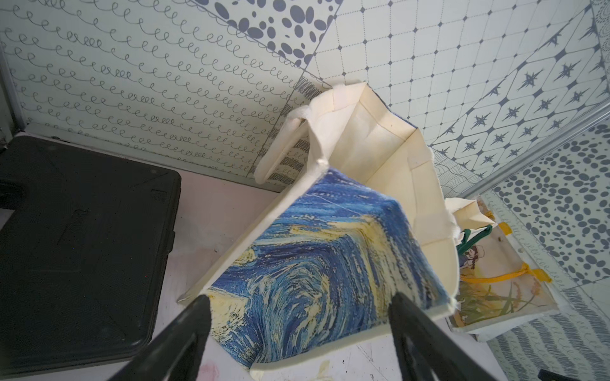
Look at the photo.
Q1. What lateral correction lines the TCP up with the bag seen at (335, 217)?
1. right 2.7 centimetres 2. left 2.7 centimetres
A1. 1

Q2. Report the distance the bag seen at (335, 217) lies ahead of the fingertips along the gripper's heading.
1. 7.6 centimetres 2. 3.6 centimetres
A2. 1

